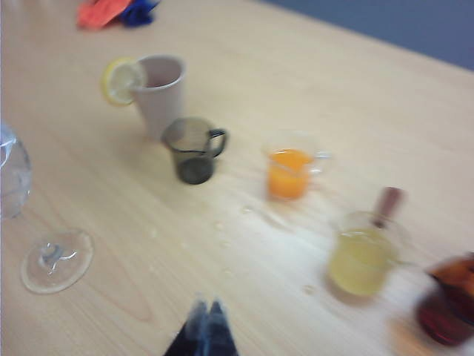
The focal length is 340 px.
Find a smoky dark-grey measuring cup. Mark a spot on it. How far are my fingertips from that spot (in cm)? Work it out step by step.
Where the fingertips would meet: at (209, 308), depth ≈ 9.6 cm
Smoky dark-grey measuring cup: at (195, 151), depth ≈ 36.9 cm
Ahead = object depth - fingertip depth = 36.9 - 9.6 = 27.3 cm
Right of the fingertips ≈ -4.2 cm
Down from the fingertips ≈ -6.5 cm
Distance = √(ahead² + right² + down²) = √(27.3² + (-4.2)² + (-6.5)²) = 28.4 cm
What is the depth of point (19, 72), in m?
0.575
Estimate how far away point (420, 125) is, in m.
0.463
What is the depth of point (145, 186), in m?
0.414
